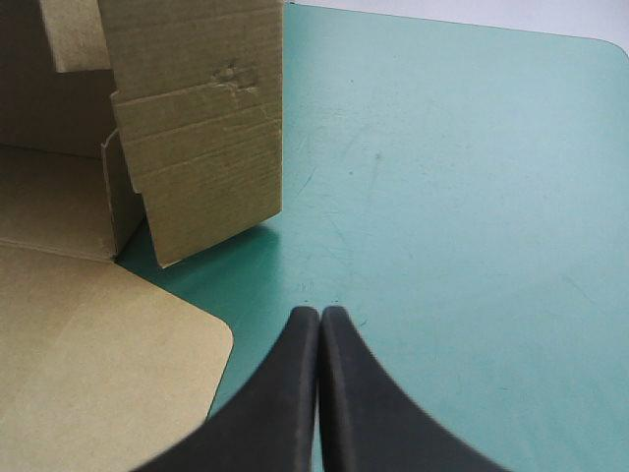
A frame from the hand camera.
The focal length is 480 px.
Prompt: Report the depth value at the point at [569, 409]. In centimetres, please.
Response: Roughly 28 centimetres.

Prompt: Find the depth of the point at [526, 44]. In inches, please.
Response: Roughly 26 inches.

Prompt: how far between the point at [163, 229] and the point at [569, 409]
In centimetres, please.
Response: Roughly 26 centimetres.

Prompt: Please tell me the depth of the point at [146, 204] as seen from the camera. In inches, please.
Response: Roughly 11 inches.

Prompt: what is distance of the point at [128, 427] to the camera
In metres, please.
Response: Roughly 0.25 metres.

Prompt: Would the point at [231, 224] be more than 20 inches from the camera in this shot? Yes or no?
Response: No.

